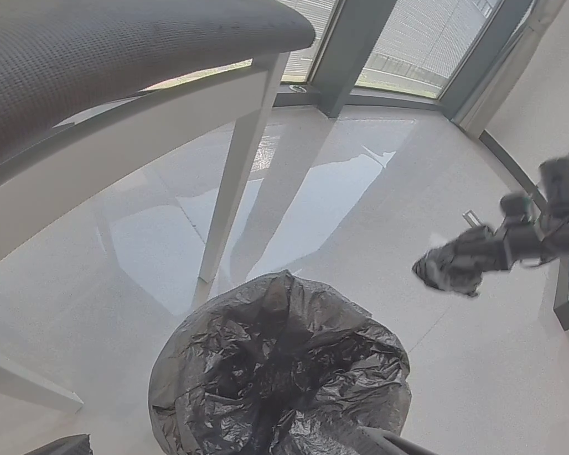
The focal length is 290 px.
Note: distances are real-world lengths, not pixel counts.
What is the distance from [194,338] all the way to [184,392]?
1.89 inches

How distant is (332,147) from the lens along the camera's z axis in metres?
1.045

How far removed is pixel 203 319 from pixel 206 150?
639mm

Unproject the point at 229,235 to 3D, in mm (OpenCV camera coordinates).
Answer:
(-117, 16, 621)

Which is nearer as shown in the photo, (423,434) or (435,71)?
(423,434)

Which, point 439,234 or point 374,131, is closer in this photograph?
point 439,234

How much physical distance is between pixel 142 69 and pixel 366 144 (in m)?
1.161

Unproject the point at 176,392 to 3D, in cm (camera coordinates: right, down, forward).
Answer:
(-8.3, 13.1, 19.2)

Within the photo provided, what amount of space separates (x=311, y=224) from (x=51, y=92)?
0.680 m

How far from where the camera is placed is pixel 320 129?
1102 millimetres

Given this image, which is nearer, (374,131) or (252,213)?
(252,213)

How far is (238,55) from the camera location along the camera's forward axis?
0.539 feet

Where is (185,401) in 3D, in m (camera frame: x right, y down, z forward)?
(-0.075, 0.137, 0.189)

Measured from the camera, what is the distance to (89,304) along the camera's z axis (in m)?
0.406

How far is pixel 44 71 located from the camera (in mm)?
75

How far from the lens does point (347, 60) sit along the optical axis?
104.2cm

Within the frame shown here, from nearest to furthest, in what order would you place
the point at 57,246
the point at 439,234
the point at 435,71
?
the point at 57,246 < the point at 439,234 < the point at 435,71

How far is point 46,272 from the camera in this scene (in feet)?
1.334

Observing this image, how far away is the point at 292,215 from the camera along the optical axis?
73.6 centimetres

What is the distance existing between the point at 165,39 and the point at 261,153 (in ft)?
2.489

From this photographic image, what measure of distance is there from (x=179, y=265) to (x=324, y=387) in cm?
36.9

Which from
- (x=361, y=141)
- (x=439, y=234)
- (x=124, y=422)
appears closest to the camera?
(x=124, y=422)

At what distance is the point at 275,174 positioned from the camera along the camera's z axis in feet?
2.688
